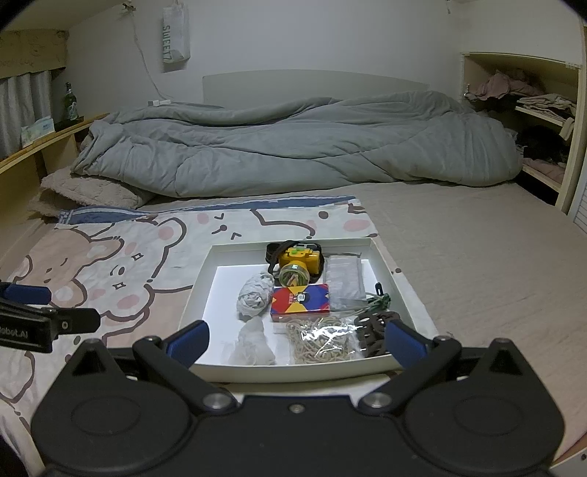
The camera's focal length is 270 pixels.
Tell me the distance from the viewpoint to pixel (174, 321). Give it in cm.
41.2 centimetres

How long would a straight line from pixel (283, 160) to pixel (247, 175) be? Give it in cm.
12.8 centimetres

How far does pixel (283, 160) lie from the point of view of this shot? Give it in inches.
33.1 inches

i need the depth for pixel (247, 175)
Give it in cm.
81.9 centimetres

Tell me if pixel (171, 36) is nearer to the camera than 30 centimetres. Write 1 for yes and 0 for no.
0

